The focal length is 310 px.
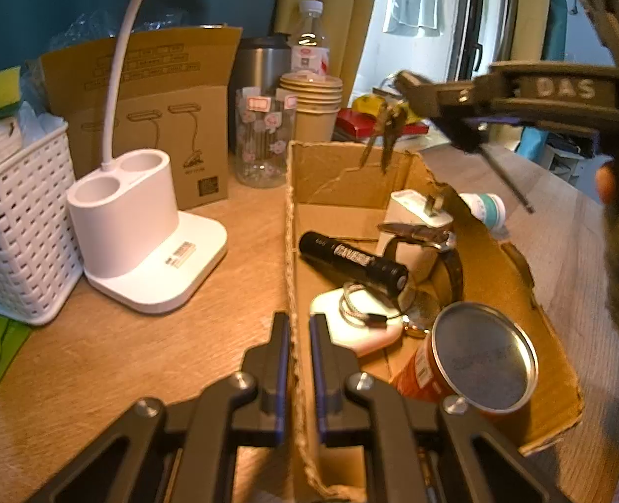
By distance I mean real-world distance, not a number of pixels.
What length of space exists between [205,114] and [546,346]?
0.30m

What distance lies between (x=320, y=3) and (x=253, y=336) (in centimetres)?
42.0

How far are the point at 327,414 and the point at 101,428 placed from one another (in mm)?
131

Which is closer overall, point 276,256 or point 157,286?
point 157,286

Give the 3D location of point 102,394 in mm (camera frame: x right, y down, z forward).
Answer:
(-116, 82, 128)

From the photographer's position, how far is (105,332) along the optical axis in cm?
16.0

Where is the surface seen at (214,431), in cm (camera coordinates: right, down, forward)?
(-2.2, 4.3, 6.1)

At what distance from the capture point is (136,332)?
0.17 metres

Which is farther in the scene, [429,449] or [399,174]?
[399,174]

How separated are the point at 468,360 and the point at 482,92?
0.11 m

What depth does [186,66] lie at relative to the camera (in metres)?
0.19

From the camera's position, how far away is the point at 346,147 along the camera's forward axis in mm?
266

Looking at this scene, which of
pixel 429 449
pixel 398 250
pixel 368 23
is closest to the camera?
pixel 429 449

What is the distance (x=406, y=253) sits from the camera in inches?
8.21

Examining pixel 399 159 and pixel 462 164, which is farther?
pixel 462 164

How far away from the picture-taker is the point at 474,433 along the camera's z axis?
0.06m

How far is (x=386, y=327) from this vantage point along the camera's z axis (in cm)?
16.5

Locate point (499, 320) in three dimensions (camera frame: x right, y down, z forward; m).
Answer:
(0.087, 0.032, 0.117)

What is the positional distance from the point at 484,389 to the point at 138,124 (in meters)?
0.28

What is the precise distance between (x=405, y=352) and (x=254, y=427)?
13.1cm

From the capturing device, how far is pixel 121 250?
0.18 m

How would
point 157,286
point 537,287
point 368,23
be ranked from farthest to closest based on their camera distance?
point 368,23, point 537,287, point 157,286

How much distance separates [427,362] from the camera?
103 millimetres
